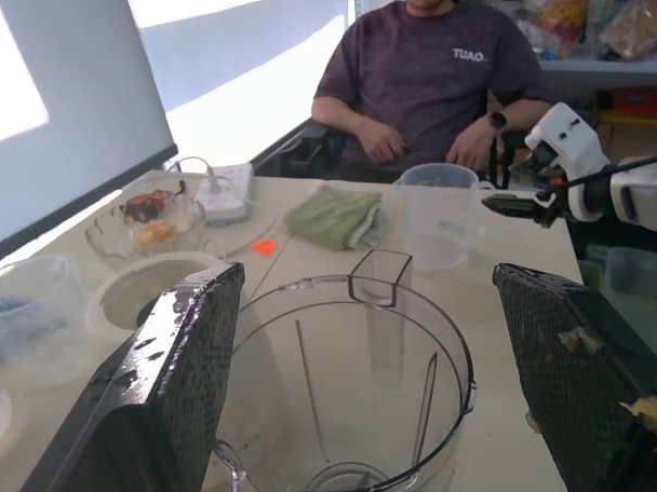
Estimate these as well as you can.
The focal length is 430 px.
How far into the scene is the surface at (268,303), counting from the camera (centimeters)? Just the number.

25.4

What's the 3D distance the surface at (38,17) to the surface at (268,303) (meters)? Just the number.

0.853

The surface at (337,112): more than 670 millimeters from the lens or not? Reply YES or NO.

YES.

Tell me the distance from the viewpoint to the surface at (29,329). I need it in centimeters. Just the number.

39.8

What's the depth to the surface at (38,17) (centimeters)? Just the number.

77.4

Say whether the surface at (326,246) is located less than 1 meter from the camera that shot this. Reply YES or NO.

YES.

